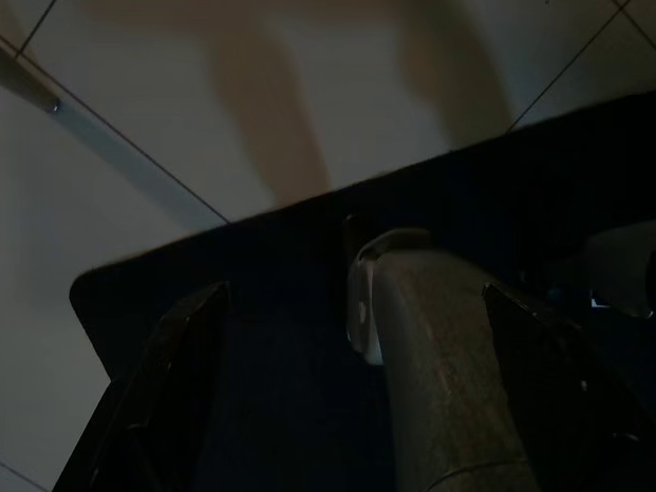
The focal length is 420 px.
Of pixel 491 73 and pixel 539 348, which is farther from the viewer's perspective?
pixel 491 73

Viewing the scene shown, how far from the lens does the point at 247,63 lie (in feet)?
1.785

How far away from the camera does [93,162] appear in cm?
55.6

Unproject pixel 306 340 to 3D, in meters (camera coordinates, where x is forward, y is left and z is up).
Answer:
(0.624, 0.031, -0.140)

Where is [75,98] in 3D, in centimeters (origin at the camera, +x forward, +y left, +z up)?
(53.7, 32.5, 19.0)

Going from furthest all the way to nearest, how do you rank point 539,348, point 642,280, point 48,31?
point 48,31 > point 642,280 > point 539,348

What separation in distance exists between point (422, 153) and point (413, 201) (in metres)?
0.068

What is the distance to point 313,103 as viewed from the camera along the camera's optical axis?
1.851 ft

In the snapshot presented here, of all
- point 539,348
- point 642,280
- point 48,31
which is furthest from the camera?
point 48,31

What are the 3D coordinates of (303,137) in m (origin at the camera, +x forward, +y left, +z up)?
(0.573, 0.033, 0.147)

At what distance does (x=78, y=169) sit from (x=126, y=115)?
0.098 m

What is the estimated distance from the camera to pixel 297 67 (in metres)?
0.551

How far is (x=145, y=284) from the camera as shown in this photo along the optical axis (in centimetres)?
59.7

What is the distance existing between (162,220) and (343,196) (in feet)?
0.836

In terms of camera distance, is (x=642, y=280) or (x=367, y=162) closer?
(x=642, y=280)

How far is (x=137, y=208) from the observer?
57.5cm

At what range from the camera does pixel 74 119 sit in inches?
21.41

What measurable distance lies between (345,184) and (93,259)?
36.8cm

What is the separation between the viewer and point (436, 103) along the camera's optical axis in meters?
0.580

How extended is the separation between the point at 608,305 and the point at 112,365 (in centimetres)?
65.6

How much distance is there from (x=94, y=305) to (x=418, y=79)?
0.552 metres

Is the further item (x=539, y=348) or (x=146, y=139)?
(x=146, y=139)

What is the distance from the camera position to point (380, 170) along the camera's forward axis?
593mm
